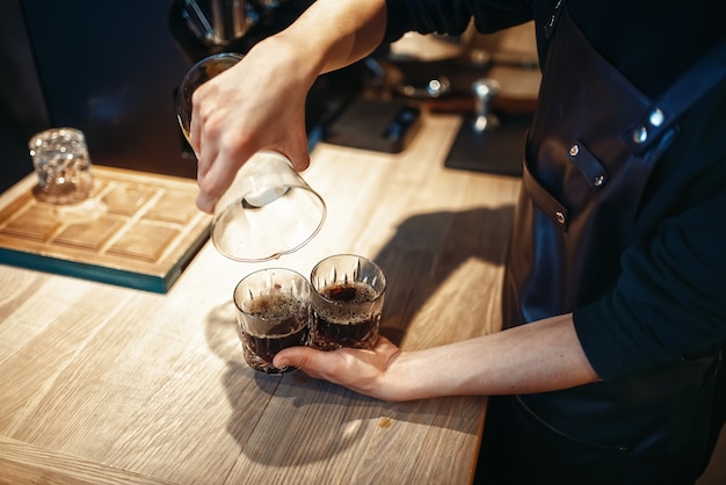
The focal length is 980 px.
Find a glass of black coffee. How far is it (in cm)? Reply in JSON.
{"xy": [271, 316], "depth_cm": 92.4}
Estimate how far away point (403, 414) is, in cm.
90.4
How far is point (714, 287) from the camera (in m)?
0.773
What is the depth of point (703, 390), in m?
0.964
